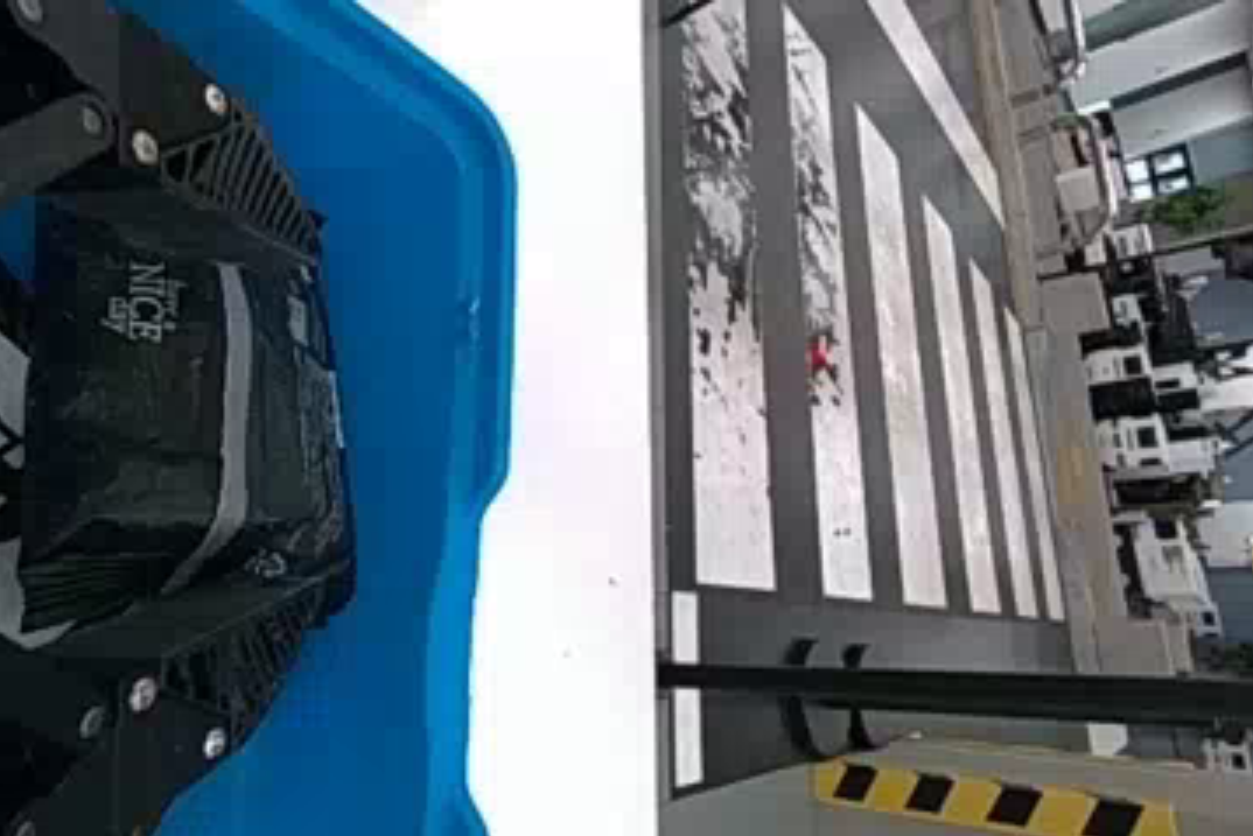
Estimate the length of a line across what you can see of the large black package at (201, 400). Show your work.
Actual size ~ 7.2 cm
Edges: (30, 414), (334, 390)
Size in pixels = sqrt((334 - 30)**2 + (414 - 390)**2) = 305 px
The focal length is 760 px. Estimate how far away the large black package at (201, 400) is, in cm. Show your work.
Distance = focal length * actual size / size in pixels = 760 * 7.2 / 305 = 17.9 cm
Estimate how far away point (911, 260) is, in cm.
363.5
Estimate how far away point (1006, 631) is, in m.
3.85
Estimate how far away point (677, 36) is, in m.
2.21
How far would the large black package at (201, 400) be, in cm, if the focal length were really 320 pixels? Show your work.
Distance = focal length * actual size / size in pixels = 320 * 7.2 / 305 = 7.6 cm
